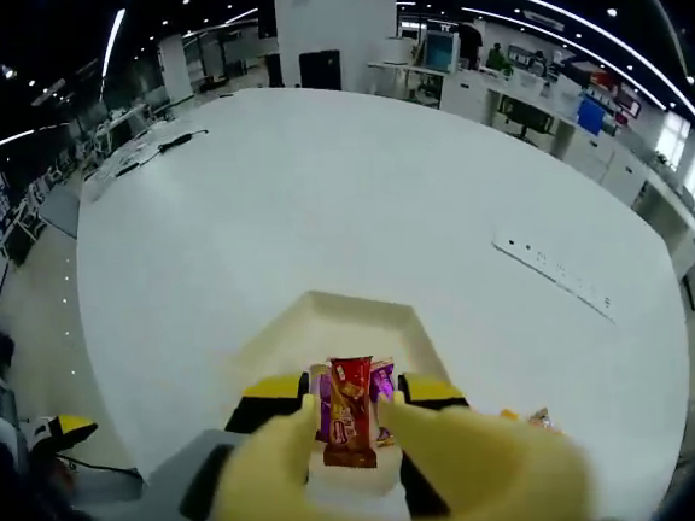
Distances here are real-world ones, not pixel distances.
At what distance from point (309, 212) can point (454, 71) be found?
2009mm

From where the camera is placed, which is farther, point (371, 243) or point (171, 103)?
point (171, 103)

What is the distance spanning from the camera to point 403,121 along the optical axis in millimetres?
679

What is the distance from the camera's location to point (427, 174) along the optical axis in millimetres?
474

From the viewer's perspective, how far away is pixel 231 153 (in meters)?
0.579

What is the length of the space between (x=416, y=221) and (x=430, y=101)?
9.104 ft

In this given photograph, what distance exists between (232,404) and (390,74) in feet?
9.878

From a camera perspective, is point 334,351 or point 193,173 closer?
point 334,351

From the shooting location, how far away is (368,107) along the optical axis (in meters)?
0.766

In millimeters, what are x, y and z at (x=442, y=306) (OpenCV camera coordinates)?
(114, 56, 287)

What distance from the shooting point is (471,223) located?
379mm

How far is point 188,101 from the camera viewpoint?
4046 mm

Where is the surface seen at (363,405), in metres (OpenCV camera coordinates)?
(0.013, 0.122, 0.188)

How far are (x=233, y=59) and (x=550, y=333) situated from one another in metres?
7.103

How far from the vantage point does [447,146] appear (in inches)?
22.23

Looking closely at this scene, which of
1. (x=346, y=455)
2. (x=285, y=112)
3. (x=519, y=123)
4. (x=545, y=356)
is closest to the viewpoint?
(x=346, y=455)

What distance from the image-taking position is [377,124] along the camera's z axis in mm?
652
